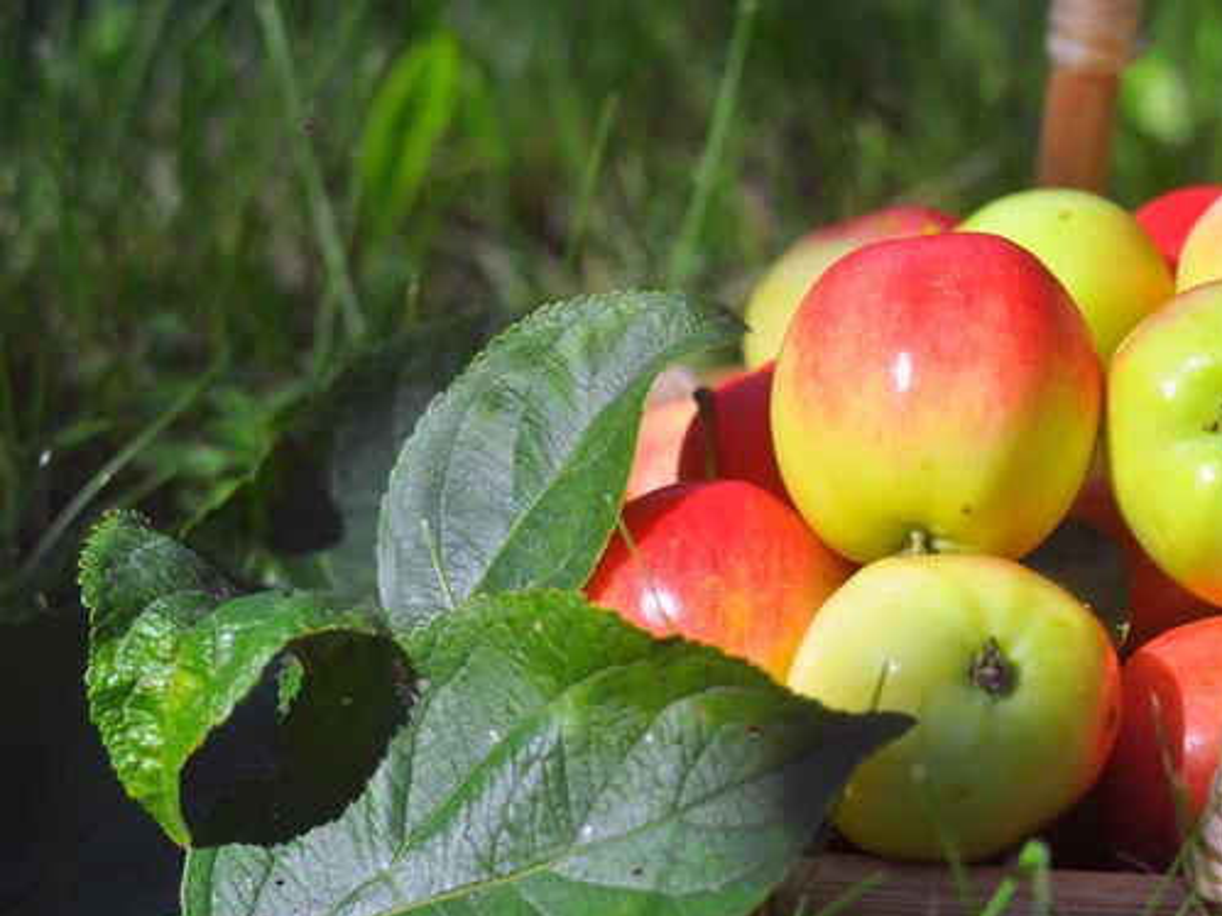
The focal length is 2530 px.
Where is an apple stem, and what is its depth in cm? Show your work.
Pixel: (706, 429)
Edges: (704, 388), (711, 478)
Size in pixels = √((711 − 704)² + (478 − 388)²) = 90 px
True size ≈ 1.9 cm
Depth = focal length × true size / size in pixels = 2530 × 1.9 / 90 = 53.4 cm
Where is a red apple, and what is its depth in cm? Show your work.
Pixel: (936, 400)
Edges: (809, 522), (1059, 282)
Size in pixels = √((1059 − 809)² + (522 − 282)²) = 347 px
True size ≈ 6.2 cm
Depth = focal length × true size / size in pixels = 2530 × 6.2 / 347 = 45.2 cm
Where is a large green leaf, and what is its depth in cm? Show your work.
Pixel: (530, 454)
Edges: (388, 611), (677, 292)
Size in pixels = √((677 − 388)² + (611 − 292)²) = 430 px
True size ≈ 8.3 cm
Depth = focal length × true size / size in pixels = 2530 × 8.3 / 430 = 48.8 cm
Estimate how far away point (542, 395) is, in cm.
48.9
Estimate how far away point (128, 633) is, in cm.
42.5
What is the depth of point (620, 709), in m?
0.417
